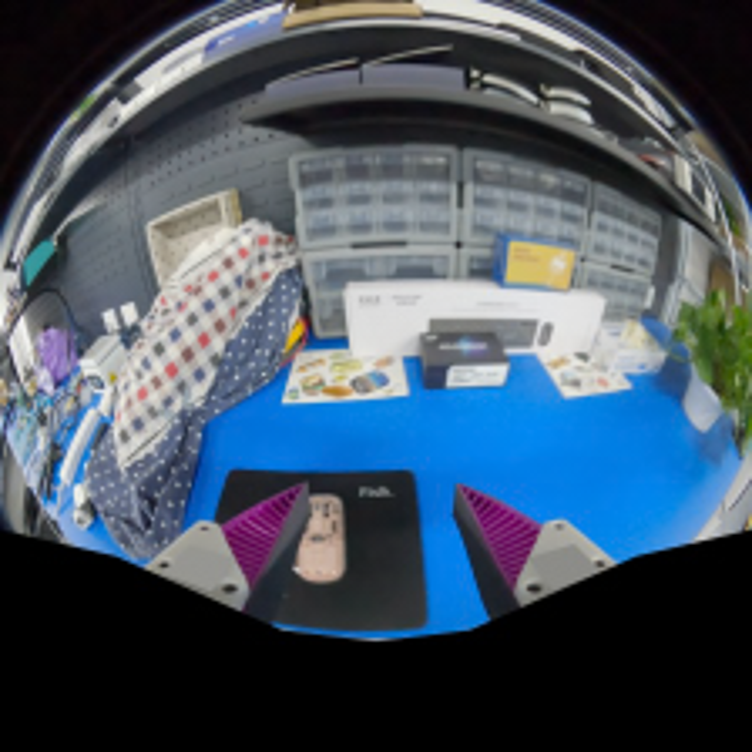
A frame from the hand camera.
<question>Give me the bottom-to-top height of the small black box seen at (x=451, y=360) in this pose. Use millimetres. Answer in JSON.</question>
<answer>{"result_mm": 55}</answer>
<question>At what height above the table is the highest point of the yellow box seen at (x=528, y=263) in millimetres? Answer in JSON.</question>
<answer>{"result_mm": 224}</answer>
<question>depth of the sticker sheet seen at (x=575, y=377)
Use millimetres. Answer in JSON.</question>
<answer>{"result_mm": 483}</answer>
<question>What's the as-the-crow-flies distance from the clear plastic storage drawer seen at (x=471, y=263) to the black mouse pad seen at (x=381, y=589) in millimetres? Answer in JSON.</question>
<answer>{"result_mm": 530}</answer>
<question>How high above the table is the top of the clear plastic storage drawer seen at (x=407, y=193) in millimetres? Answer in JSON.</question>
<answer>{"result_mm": 376}</answer>
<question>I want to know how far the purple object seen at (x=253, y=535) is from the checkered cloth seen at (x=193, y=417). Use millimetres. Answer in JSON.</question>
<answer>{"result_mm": 405}</answer>
